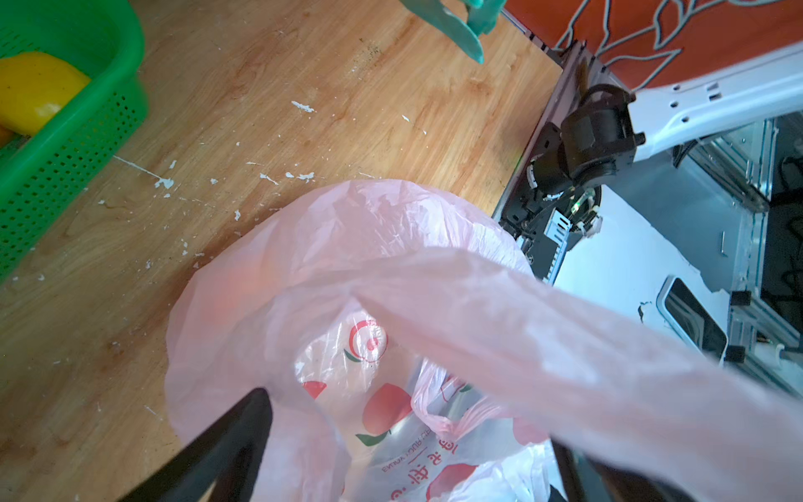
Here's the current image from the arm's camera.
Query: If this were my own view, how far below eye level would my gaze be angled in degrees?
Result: 72 degrees
